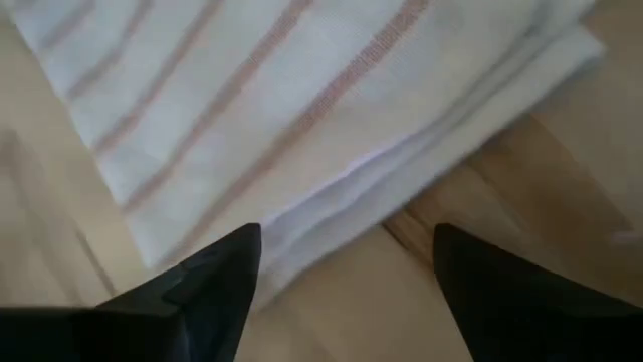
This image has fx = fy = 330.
Relative to the camera, the surface at x=132, y=248 sits at a depth of 17 centimeters.
The depth of the surface at x=394, y=57 is 11 centimeters.
The surface at x=452, y=268 has a depth from the camera of 9 centimeters.
